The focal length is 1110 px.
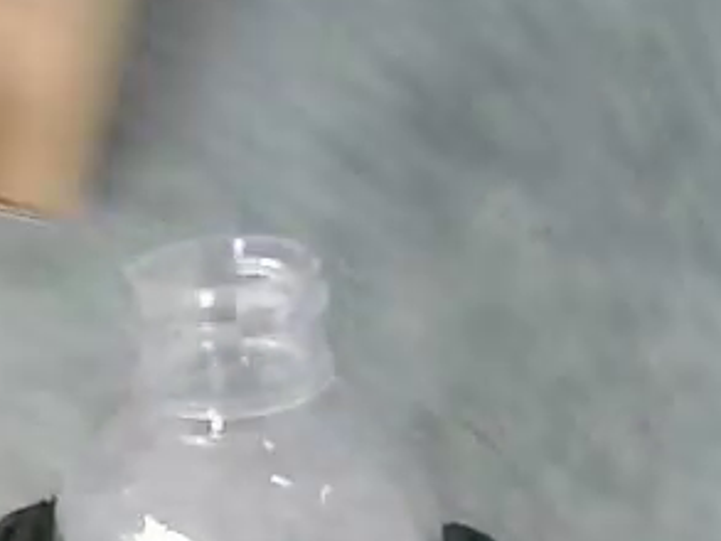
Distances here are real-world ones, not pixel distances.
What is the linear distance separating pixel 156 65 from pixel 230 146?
0.078ft

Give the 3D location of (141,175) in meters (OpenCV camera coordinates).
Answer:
(-0.049, -0.021, 0.247)

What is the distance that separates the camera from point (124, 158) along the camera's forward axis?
0.246 m

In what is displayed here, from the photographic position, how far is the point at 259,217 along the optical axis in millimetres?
251

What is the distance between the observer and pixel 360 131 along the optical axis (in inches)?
10.08

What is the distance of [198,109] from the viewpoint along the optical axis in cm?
25.0

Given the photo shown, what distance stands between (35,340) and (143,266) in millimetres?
29

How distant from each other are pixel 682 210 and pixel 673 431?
0.053m

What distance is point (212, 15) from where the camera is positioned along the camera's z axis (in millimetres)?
251

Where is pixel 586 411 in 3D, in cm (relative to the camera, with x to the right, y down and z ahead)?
(5.4, 3.4, 26.7)

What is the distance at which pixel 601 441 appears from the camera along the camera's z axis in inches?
10.57

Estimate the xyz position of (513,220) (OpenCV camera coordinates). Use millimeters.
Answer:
(35, -11, 262)

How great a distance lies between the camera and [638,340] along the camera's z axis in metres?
0.269

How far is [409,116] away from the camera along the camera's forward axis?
0.258 metres

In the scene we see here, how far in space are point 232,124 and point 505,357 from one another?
0.083 meters

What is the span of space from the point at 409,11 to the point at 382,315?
69mm

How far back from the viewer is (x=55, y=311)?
24.3 centimetres

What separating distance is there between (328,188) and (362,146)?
12mm
